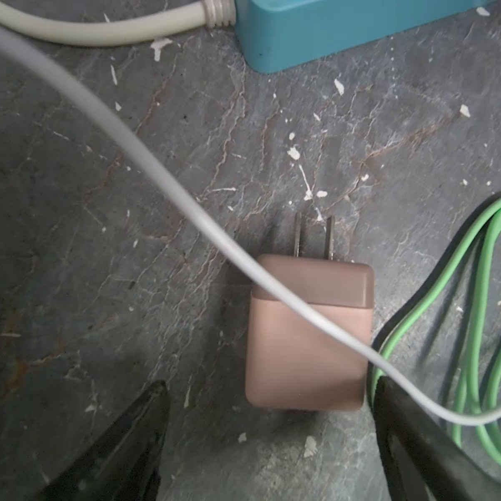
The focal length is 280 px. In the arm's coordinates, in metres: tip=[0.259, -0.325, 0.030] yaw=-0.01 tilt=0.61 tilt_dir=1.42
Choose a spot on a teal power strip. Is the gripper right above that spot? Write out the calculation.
Teal power strip: at (288, 32)
Going straight down, the gripper lands at: (273, 397)
Error right in the picture ≈ 0.007 m
Error up in the picture ≈ 0.125 m
Picture right, in the arm's axes = (cos(yaw), sin(yaw)) = (cos(-0.01), sin(-0.01)) = (1.000, -0.010)
Picture up, in the arm's axes = (-sin(yaw), cos(yaw)) = (0.010, 1.000)
Move = error right × picture right + error up × picture up = 0.007 × (1.000, -0.010) + 0.125 × (0.010, 1.000) = (0.008, 0.125) m
Goal = tip + move = (0.259, -0.325) + (0.008, 0.125) = (0.267, -0.200) m
Length of the move = √(0.008² + 0.125²) = 0.125 m
Lined up (within 0.02 m)? 0.125 ≥ 0.02, so no
